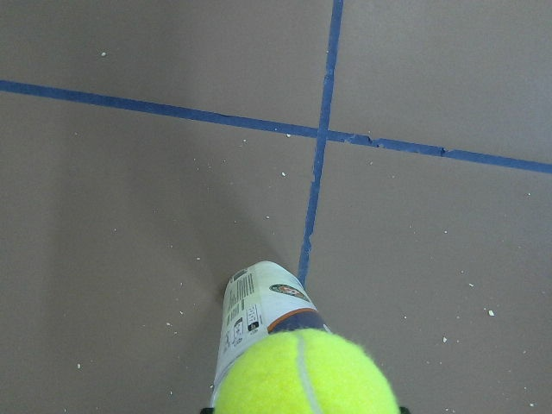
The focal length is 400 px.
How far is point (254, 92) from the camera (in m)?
0.39
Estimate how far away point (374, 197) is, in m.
0.41
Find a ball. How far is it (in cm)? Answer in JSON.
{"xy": [304, 371], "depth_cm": 14.1}
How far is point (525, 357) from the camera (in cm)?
43.5
